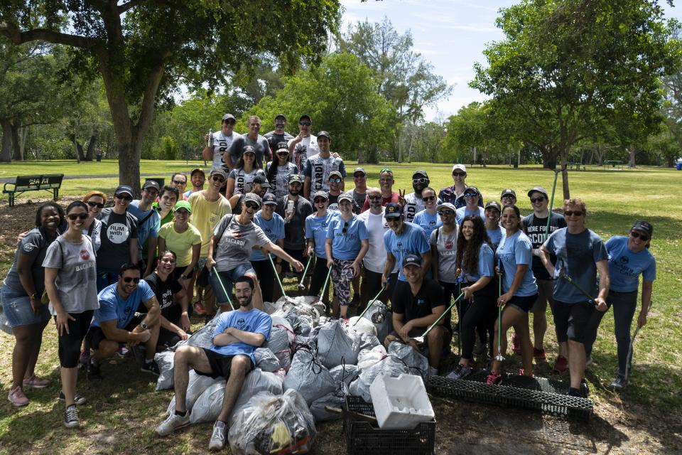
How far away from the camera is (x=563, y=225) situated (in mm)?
5711

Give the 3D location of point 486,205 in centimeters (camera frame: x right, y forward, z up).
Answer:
(165, 564, 25)

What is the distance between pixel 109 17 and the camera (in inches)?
492

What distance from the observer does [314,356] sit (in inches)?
191

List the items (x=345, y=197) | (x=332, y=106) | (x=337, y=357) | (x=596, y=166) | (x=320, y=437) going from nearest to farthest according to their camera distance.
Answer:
1. (x=320, y=437)
2. (x=337, y=357)
3. (x=345, y=197)
4. (x=332, y=106)
5. (x=596, y=166)

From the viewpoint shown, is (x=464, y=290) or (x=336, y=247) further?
(x=336, y=247)

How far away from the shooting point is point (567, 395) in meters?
4.63

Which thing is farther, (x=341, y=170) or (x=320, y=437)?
(x=341, y=170)

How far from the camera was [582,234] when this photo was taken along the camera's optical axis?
16.0ft

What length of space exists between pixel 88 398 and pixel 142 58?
10.9 meters

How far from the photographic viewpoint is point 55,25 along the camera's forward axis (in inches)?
506

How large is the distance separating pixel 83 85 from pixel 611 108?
1681 cm

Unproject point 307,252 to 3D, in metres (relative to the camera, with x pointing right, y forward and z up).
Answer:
(-0.48, 7.11, -0.36)

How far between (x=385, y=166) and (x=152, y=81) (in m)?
34.9

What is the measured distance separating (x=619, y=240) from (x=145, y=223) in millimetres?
5443

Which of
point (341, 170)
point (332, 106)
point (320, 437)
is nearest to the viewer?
point (320, 437)

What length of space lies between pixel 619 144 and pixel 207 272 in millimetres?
16427

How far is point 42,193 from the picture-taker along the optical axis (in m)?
19.0

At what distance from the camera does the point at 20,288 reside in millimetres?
4648

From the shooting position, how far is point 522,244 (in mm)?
4934

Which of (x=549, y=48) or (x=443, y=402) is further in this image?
(x=549, y=48)

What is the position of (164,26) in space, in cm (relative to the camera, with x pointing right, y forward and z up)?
(-467, 1316, 531)

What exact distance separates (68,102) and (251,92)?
19.5 metres
